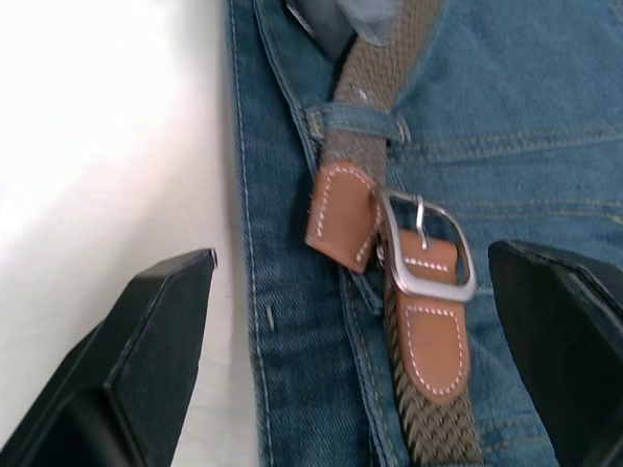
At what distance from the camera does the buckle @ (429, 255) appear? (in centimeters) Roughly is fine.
12

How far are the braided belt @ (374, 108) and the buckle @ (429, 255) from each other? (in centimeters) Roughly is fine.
6

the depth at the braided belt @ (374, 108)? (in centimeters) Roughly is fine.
14

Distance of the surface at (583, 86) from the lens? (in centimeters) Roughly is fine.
19

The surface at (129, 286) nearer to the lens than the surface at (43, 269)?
Yes.

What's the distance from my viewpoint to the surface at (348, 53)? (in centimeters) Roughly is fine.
15

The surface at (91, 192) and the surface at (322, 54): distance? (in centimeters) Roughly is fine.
9

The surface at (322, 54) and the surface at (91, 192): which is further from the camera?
surface at (322, 54)

